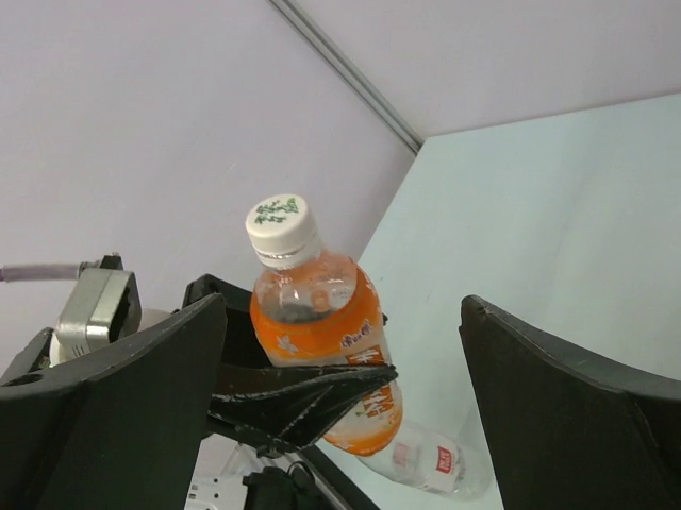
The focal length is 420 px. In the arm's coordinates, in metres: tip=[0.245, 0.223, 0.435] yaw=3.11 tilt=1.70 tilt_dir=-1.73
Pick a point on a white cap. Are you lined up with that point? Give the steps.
White cap: at (280, 223)
Going straight down, the gripper lands: below the picture
Gap right in the picture ~ -0.019 m
Gap up in the picture ~ 0.047 m
Picture right, in the arm's axes = (cos(yaw), sin(yaw)) = (cos(3.11), sin(3.11)) = (-1.000, 0.032)
Picture up, in the arm's axes = (-sin(yaw), cos(yaw)) = (-0.032, -1.000)
Move = gap right * picture right + gap up * picture up = -0.019 * (-1.000, 0.032) + 0.047 * (-0.032, -1.000) = (0.017, -0.048) m
New position = tip + move = (0.245, 0.223) + (0.017, -0.048) = (0.262, 0.175) m
Length of the move = sqrt(0.017**2 + (-0.048)**2) = 0.051 m
Lined up (within 0.02 m)? 0.051 >= 0.02, so no
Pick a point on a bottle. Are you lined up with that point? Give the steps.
Bottle: at (421, 459)
Going straight down, the gripper lands: below the picture
Gap right in the picture ~ -0.164 m
Gap up in the picture ~ 0.084 m
Picture right, in the arm's axes = (cos(yaw), sin(yaw)) = (cos(3.11), sin(3.11)) = (-1.000, 0.032)
Picture up, in the arm's axes = (-sin(yaw), cos(yaw)) = (-0.032, -1.000)
Move = gap right * picture right + gap up * picture up = -0.164 * (-1.000, 0.032) + 0.084 * (-0.032, -1.000) = (0.161, -0.089) m
New position = tip + move = (0.245, 0.223) + (0.161, -0.089) = (0.406, 0.134) m
Length of the move = sqrt(0.161**2 + (-0.089)**2) = 0.184 m
Lined up (within 0.02 m)? 0.184 >= 0.02, so no
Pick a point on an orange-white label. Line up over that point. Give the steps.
Orange-white label: at (348, 337)
Going straight down, the gripper lands: below the picture
Gap right in the picture ~ -0.042 m
Gap up in the picture ~ 0.036 m
Picture right, in the arm's axes = (cos(yaw), sin(yaw)) = (cos(3.11), sin(3.11)) = (-1.000, 0.032)
Picture up, in the arm's axes = (-sin(yaw), cos(yaw)) = (-0.032, -1.000)
Move = gap right * picture right + gap up * picture up = -0.042 * (-1.000, 0.032) + 0.036 * (-0.032, -1.000) = (0.041, -0.037) m
New position = tip + move = (0.245, 0.223) + (0.041, -0.037) = (0.286, 0.186) m
Length of the move = sqrt(0.041**2 + (-0.037)**2) = 0.055 m
Lined up already (within 0.02 m)? 0.055 >= 0.02, so no
